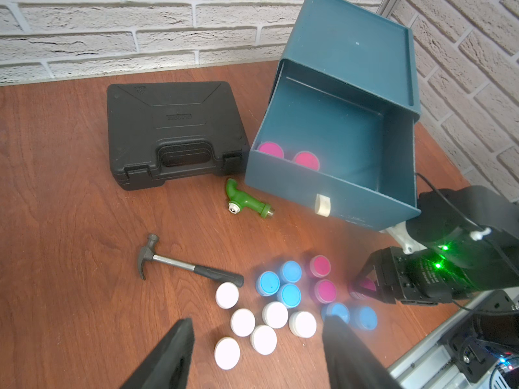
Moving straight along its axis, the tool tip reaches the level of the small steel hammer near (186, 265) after 20.7 cm.
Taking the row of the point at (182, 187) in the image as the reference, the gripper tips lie below it.
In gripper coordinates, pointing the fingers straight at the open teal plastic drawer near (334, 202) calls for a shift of 8.2 cm right and 2.2 cm down.
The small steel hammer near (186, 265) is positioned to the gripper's left.
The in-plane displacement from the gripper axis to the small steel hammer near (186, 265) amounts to 11.8 cm left and 15.9 cm down.
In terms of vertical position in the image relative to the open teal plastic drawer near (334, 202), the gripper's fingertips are further down.
